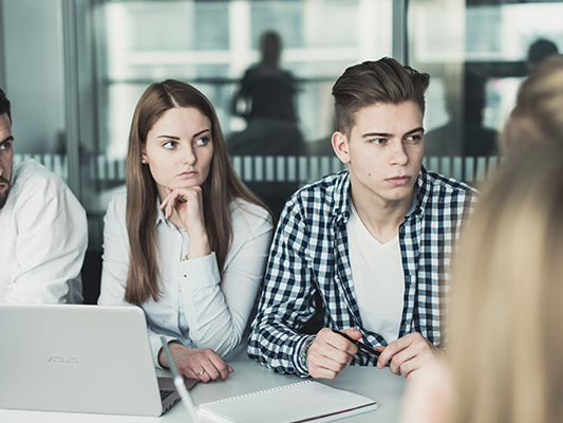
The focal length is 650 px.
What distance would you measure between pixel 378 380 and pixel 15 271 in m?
1.22

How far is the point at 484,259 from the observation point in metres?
0.56

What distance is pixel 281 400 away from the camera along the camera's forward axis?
1.45m

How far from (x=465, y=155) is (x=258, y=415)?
2.95 m

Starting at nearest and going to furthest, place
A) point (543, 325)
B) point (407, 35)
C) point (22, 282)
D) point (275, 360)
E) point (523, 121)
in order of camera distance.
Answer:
point (543, 325) → point (523, 121) → point (275, 360) → point (22, 282) → point (407, 35)

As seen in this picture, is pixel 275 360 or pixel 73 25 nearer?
pixel 275 360

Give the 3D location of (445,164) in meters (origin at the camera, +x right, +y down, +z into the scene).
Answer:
(0.99, -0.28, 3.96)

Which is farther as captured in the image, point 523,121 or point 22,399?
point 22,399

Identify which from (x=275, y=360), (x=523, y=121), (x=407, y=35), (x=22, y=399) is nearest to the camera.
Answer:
(x=523, y=121)

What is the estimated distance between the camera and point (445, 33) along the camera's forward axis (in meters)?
3.94

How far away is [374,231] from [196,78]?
2631 millimetres

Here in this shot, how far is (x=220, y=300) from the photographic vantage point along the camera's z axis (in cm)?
198

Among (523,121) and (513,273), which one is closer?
(513,273)

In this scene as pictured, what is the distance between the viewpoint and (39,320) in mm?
1328

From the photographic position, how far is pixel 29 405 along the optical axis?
1.41 meters

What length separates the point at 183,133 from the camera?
2177mm

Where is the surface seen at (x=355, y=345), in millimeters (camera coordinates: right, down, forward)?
(175, 317, 1548)

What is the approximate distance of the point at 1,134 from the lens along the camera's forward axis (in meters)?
2.10

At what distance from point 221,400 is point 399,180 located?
83cm

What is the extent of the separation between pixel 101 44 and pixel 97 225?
119 cm

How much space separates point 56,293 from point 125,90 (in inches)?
98.7

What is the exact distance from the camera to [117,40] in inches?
170

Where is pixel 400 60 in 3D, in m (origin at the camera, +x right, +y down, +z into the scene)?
(0.73, -0.92, 3.98)
